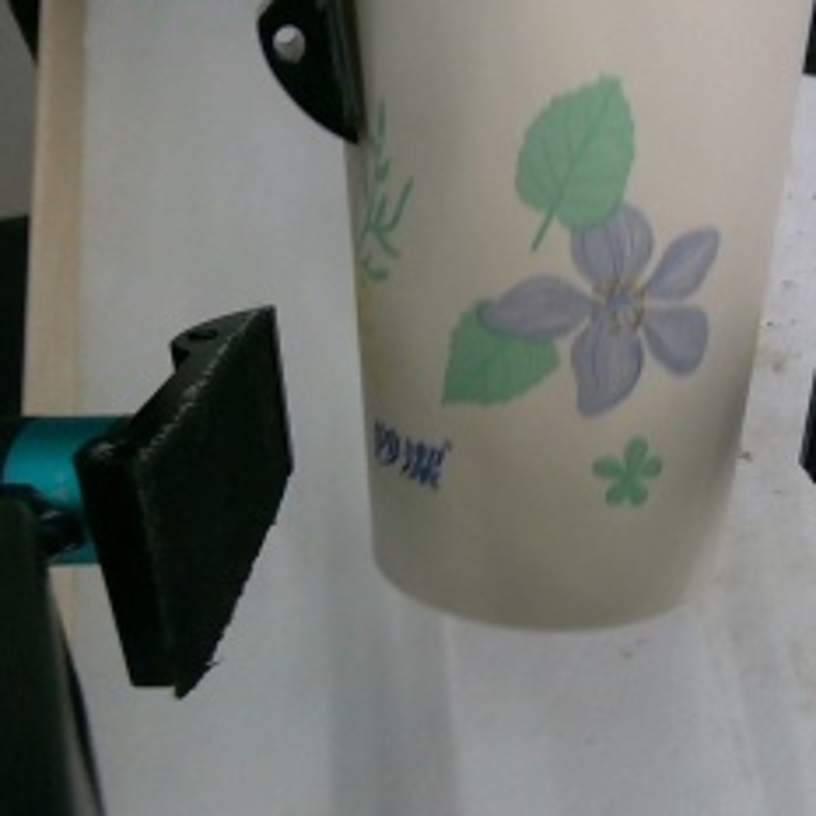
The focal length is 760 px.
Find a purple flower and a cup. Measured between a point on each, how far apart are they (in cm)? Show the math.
Purple flower: at (628, 316), depth ≈ 7.5 cm
Cup: at (562, 106), depth ≈ 6.8 cm
Difference in the image plane ≈ 2.0 cm
Depth difference = 7.5 − 6.8 = 0.7 cm
Total distance = √(difference in the image plane² + depth difference²) = √(2.0² + 0.7²) = 2.1 cm
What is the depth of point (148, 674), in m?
0.072
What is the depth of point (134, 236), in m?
0.200
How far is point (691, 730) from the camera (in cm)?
17.2
